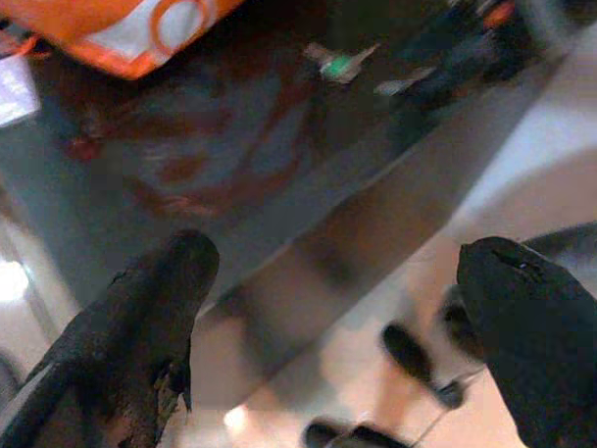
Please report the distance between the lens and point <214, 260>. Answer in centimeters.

10 centimeters

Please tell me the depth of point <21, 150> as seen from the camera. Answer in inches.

13 inches

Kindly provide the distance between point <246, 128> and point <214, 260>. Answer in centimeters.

25 centimeters

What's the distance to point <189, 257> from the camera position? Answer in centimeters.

9 centimeters

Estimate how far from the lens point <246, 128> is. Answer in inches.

13 inches

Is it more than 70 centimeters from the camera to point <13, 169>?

no

